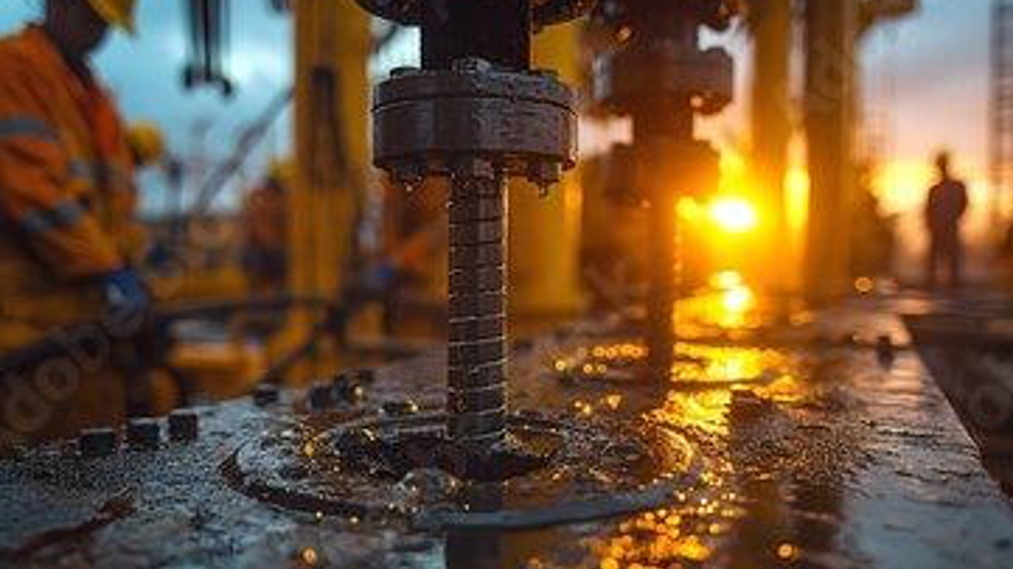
<question>From where the camera sits, does the large metal flange at (441, 480) lie nearer than the orange coverall at (29, 245)? (yes/no)</question>
<answer>yes</answer>
<question>Check if the spot at pixel (649, 177) is closer to camera than the rusty metal pipe at (478, 312). (yes/no)</question>
<answer>no</answer>
<question>Distance of the spot at pixel (7, 119) from the lens?</question>
<answer>7.3 feet</answer>
<question>Where along the depth axis is the spot at pixel (94, 410), counting from the camera?</question>
<answer>8.5 feet</answer>
<question>From this vantage point, how far off is the spot at pixel (489, 29)?</question>
<answer>3.9 feet</answer>
<question>How far is the large metal flange at (441, 480) to the spot at pixel (7, 119)?</question>
<answer>5.6 feet</answer>
